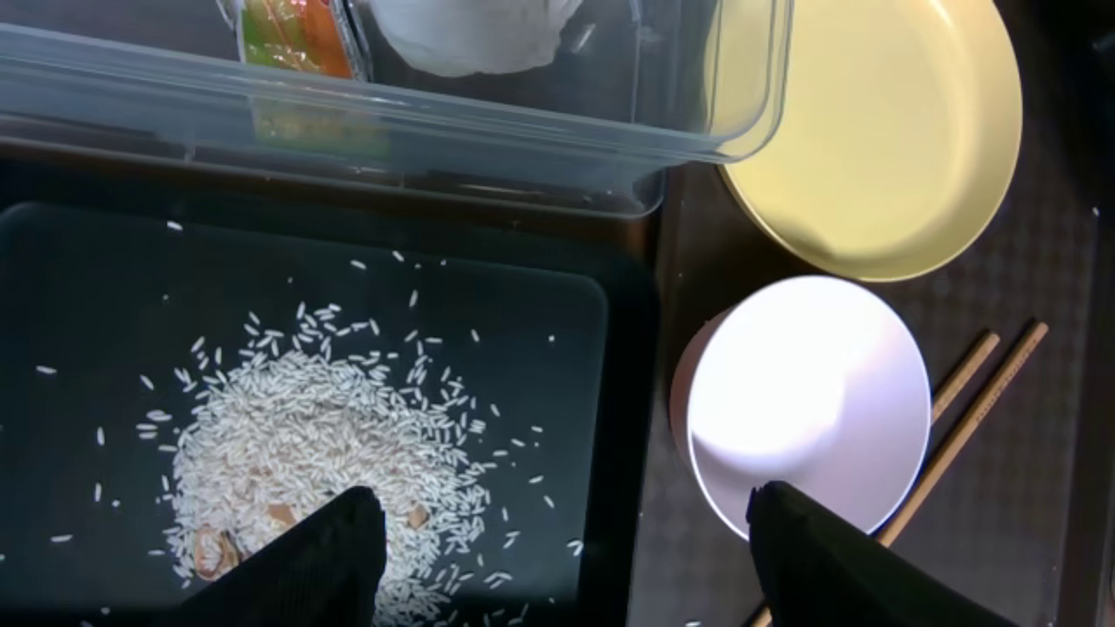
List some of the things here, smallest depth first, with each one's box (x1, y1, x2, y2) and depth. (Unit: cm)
- black tray: [0, 178, 657, 625], 22.1 cm
- clear plastic container: [0, 0, 793, 216], 27.3 cm
- white bowl: [671, 277, 930, 538], 28.6 cm
- yellow plate: [721, 0, 1023, 280], 30.4 cm

